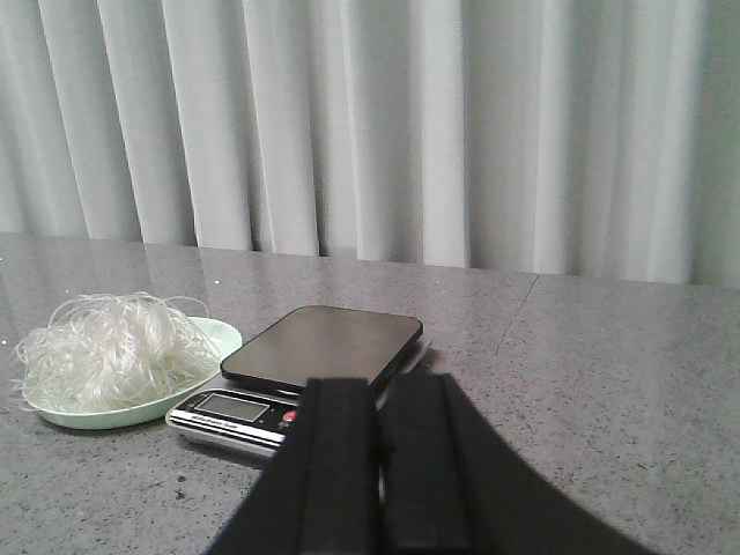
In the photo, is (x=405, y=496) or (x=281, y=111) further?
(x=281, y=111)

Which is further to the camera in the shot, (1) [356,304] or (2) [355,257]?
(2) [355,257]

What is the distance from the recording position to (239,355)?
1.573ft

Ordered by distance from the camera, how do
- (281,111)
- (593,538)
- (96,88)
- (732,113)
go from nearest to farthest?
(593,538)
(732,113)
(281,111)
(96,88)

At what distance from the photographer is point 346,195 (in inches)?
33.58

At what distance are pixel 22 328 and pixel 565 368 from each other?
0.602 meters

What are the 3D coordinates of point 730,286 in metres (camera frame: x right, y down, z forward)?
(0.421, 0.026, 0.665)

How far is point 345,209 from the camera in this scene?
85.5 cm

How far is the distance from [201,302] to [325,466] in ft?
2.183

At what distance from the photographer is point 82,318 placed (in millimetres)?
532

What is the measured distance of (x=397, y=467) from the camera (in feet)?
0.269

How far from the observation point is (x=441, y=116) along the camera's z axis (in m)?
0.730

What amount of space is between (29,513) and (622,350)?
47.9cm

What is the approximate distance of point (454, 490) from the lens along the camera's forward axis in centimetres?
7.7

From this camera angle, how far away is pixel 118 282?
814 millimetres

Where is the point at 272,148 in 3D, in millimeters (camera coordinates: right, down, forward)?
(-139, -171, 842)

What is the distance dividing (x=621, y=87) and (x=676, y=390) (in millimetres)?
372

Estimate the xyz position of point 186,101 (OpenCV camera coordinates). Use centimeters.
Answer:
(-27.8, -25.2, 88.5)

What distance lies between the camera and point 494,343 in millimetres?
548

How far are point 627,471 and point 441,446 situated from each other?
0.336 metres

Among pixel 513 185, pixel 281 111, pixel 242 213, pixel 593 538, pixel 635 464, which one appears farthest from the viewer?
pixel 242 213

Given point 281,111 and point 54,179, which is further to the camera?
point 54,179

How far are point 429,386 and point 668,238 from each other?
65.8 cm
